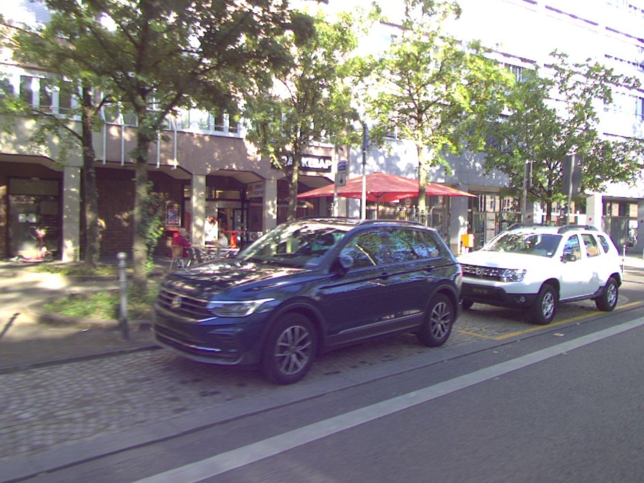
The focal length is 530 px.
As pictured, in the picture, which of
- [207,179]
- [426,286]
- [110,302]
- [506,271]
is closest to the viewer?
[426,286]

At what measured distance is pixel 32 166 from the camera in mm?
19156

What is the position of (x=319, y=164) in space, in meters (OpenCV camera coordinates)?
(-0.14, -3.23, 22.85)

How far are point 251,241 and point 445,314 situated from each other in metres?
2.82

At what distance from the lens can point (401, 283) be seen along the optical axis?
637cm

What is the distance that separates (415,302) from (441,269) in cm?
73

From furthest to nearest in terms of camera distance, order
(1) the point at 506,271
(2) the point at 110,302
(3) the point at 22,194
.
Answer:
(3) the point at 22,194 > (1) the point at 506,271 > (2) the point at 110,302

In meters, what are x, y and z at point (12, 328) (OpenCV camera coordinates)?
(-4.15, 1.13, 6.86)

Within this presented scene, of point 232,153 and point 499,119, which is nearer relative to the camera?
point 232,153

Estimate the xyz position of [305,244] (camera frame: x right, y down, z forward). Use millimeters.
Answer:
(-242, 47, 7389)

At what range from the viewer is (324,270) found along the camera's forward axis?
5.58 meters

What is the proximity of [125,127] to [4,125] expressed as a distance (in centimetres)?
502

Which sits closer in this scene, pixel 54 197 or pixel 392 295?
pixel 392 295

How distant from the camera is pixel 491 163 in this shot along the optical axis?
2463 centimetres

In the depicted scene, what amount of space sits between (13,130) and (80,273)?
281 inches

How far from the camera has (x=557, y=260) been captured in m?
9.28

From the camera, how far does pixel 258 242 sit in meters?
6.75

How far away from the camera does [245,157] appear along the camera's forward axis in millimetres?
21110

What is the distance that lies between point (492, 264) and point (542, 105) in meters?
17.9

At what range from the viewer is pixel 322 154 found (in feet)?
75.1

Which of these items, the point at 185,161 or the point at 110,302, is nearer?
the point at 110,302

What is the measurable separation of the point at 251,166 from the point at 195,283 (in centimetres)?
1643

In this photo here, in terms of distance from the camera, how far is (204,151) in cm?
2018
